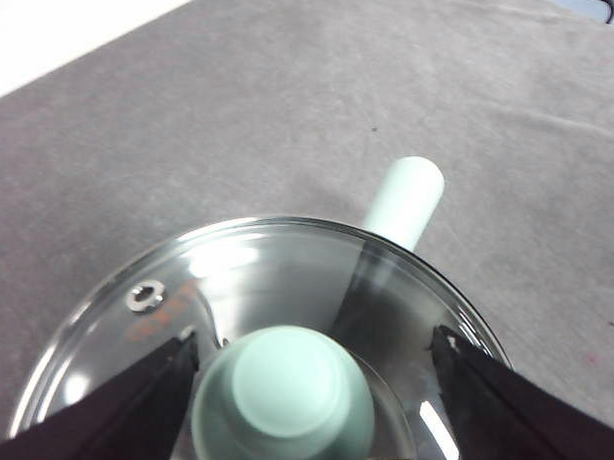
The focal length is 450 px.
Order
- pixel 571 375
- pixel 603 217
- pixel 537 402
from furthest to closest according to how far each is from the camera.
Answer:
pixel 603 217, pixel 571 375, pixel 537 402

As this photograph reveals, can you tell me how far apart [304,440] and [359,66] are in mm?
449

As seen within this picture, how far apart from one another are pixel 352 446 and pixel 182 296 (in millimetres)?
84

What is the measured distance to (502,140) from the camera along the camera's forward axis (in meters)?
0.430

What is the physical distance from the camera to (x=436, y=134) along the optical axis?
0.430 meters

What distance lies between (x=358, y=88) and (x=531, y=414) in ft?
1.399

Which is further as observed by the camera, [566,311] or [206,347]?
[566,311]

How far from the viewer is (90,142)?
15.62 inches

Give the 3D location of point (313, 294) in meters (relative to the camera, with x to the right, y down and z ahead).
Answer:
(0.002, 0.024, 0.168)

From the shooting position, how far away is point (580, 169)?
0.413 metres

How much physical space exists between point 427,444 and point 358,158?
29.5 centimetres

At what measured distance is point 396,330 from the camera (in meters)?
0.158

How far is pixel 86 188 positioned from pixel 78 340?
9.89 inches

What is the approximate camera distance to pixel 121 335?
153 millimetres

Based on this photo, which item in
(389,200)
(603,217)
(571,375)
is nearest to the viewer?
(389,200)

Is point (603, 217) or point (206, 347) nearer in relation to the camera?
point (206, 347)

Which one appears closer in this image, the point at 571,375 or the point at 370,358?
the point at 370,358

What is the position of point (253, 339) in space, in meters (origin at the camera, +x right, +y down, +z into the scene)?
(-0.013, 0.028, 0.114)

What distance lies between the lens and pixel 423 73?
1.588ft

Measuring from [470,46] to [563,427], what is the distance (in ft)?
1.731

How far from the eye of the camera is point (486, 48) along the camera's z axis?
51.8cm

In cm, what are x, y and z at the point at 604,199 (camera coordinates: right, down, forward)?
(26.1, -2.7, 39.4)

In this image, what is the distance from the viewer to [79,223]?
348 mm
